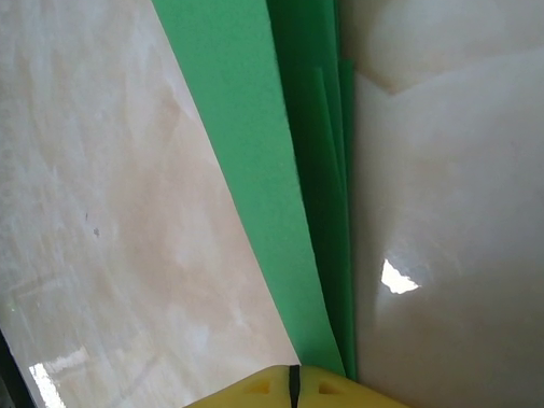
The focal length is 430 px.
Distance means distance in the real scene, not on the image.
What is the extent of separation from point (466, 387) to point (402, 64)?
54 mm

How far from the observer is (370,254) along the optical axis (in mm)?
77

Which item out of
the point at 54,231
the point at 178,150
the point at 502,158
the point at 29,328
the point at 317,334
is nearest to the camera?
the point at 502,158

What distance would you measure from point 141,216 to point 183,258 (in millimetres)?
25

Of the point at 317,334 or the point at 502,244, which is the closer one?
the point at 502,244

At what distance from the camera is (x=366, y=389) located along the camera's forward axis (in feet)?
0.247

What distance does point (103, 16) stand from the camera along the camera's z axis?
14.1 cm

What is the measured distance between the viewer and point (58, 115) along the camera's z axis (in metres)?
0.181

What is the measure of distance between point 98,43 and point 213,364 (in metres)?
0.110

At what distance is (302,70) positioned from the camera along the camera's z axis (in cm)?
7.5

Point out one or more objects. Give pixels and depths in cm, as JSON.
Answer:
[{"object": "paper plane", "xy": [262, 128], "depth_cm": 8.3}]

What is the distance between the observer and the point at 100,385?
0.618 ft

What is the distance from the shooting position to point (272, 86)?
80mm

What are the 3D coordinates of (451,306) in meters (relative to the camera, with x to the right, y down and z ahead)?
(0.029, 0.017, 0.067)

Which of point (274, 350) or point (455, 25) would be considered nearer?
point (455, 25)

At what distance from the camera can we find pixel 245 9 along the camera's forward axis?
82 mm

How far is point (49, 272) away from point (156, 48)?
15.0cm

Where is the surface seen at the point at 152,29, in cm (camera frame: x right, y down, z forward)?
(-3.3, -4.8, 12.1)
